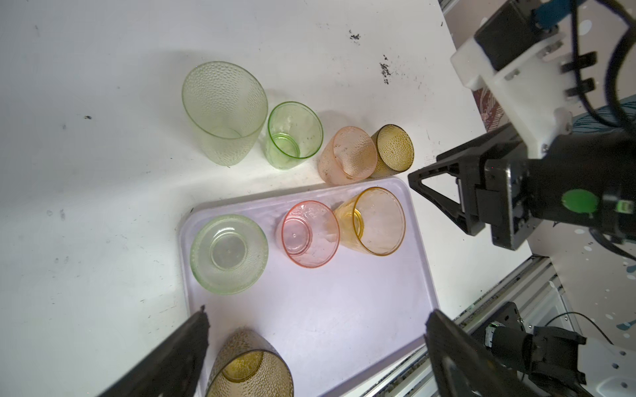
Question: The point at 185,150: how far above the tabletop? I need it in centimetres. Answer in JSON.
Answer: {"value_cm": 0.0}

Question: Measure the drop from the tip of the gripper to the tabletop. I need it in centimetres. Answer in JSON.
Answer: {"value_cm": 23.3}

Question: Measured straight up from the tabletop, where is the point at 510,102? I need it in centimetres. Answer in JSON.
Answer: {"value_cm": 25.2}

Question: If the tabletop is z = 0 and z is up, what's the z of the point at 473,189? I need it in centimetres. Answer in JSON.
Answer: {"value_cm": 21.9}

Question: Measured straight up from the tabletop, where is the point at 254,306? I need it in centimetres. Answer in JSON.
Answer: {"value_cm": 0.0}

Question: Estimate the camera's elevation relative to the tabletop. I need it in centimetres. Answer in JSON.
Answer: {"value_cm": 32.9}

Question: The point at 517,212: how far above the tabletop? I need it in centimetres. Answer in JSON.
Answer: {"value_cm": 23.6}

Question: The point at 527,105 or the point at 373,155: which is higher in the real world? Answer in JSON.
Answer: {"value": "point at 527,105"}

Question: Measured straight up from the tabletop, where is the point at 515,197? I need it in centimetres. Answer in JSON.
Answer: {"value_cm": 24.0}

